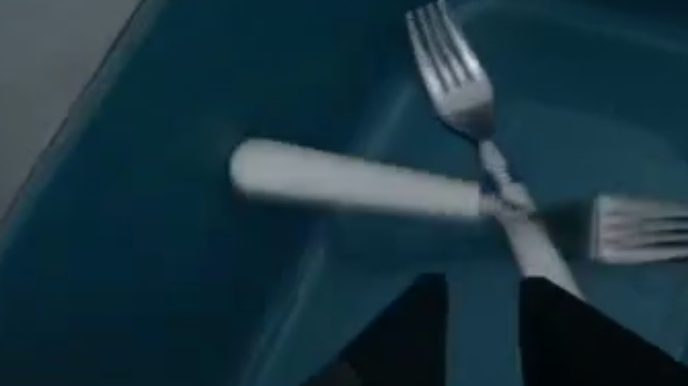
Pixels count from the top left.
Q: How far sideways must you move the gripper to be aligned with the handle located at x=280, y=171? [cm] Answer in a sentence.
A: The side-to-side move that centers the gripper on the handle located at x=280, y=171 is 6.3cm to the left.
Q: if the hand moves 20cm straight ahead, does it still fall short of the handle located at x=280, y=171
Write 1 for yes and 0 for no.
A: 0
